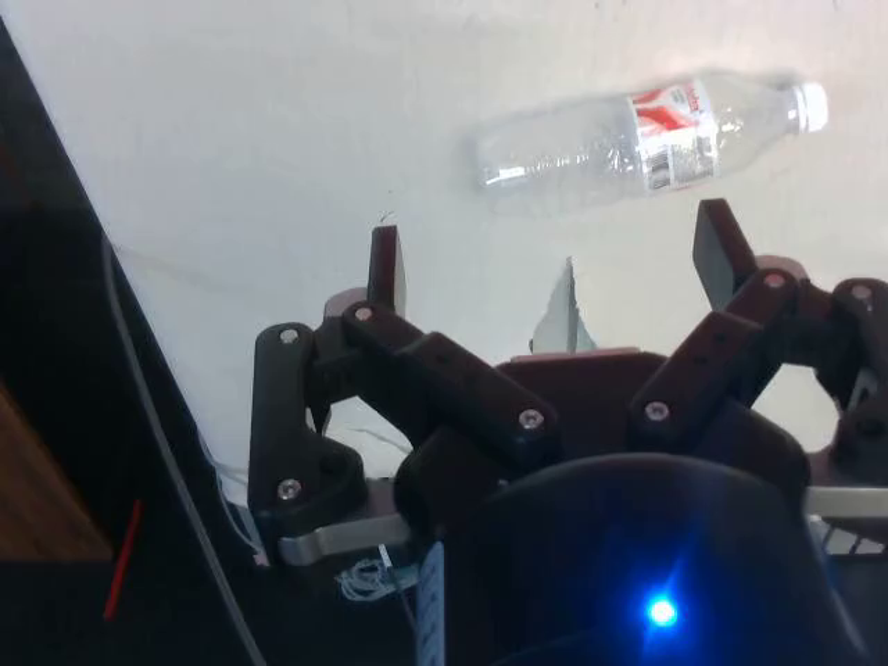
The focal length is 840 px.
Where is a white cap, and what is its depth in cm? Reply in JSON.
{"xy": [812, 103], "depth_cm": 54.5}
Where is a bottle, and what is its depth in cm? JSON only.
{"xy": [680, 135], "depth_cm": 54.4}
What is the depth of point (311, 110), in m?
0.60
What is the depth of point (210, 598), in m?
1.12
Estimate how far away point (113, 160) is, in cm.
63.3
